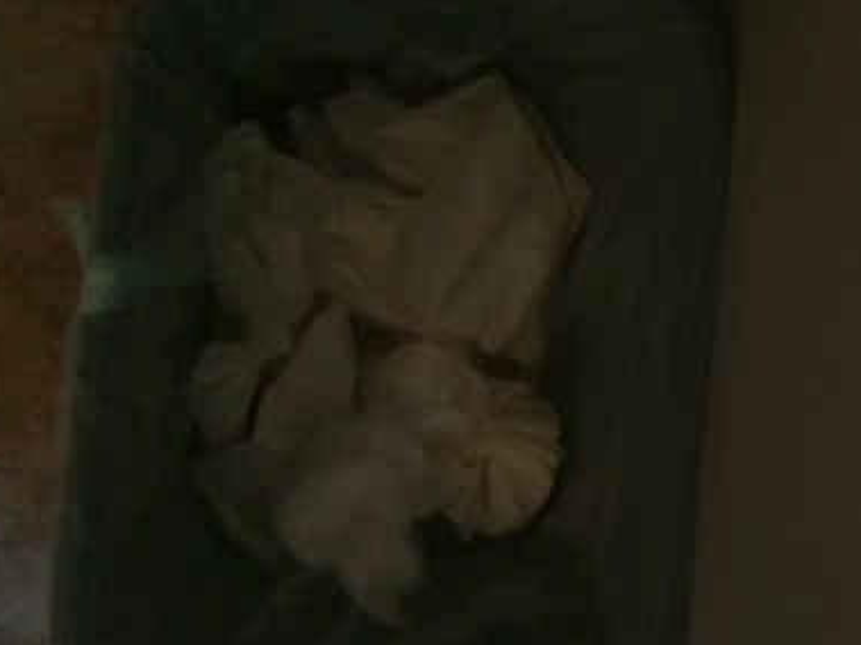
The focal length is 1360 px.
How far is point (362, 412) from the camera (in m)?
0.828
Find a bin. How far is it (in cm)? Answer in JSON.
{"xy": [546, 637], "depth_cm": 67.9}
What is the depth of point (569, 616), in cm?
68.0
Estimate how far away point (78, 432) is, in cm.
58.9
